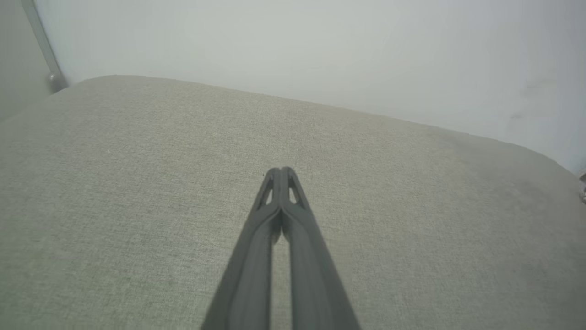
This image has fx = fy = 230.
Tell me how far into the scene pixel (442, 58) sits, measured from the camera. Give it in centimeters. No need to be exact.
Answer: 58 cm from the camera.
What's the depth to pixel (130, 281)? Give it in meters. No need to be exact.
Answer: I'd say 0.16 m.
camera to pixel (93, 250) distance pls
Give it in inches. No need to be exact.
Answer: About 7 in from the camera.
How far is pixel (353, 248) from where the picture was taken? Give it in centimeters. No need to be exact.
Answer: About 22 cm from the camera.
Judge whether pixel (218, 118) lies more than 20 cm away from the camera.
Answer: yes
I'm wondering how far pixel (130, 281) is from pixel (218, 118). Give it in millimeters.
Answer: They're about 244 mm apart.
